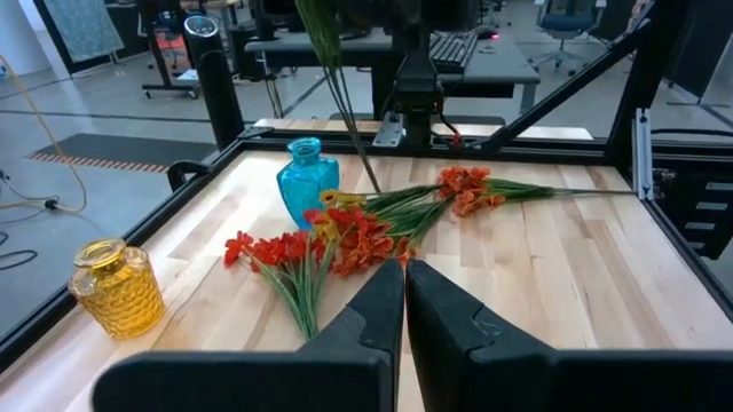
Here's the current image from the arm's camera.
Operator: If the items were numbered upward starting from the bottom of the picture, which of the blue vase near [309, 176] or the yellow vase near [112, 284] gets the smaller number?
(a) the blue vase
(b) the yellow vase
Robot: (b) the yellow vase
Operator: If the blue vase near [309, 176] and the yellow vase near [112, 284] swapped places, would the blue vase near [309, 176] end up farther right in the picture?
(a) no
(b) yes
Robot: (a) no
Operator: An arrow drawn on the photo from the blue vase near [309, 176] to the yellow vase near [112, 284] points which way horizontally, right or left?
(a) left
(b) right
Robot: (a) left
